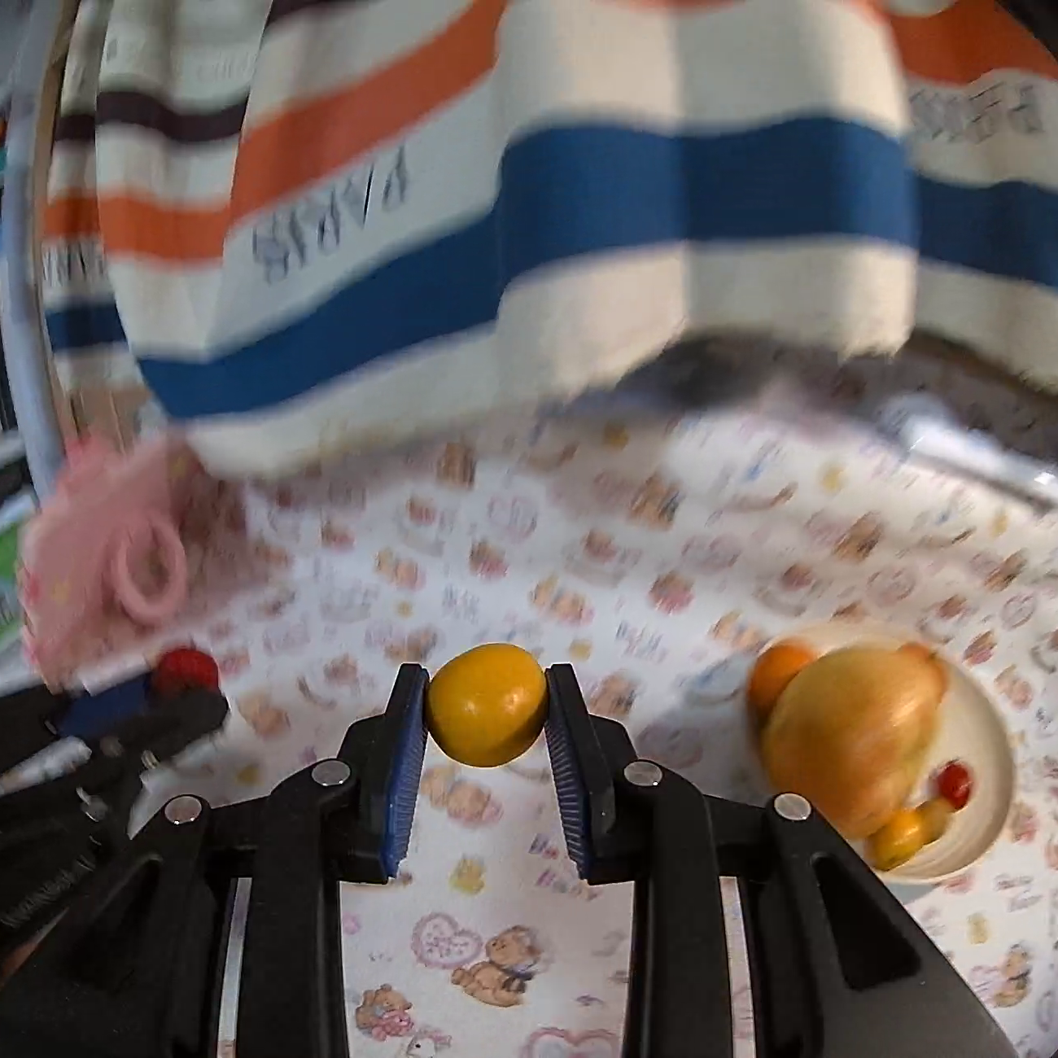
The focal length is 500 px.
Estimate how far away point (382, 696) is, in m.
0.286
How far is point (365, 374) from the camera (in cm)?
27.8
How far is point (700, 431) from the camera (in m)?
0.262
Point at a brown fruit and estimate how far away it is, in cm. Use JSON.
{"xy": [850, 732], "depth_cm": 14.0}
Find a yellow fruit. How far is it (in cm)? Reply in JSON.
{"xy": [487, 696], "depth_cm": 10.8}
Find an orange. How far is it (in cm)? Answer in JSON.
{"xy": [781, 659], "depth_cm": 22.4}
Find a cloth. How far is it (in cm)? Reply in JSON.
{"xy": [334, 225], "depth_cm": 25.7}
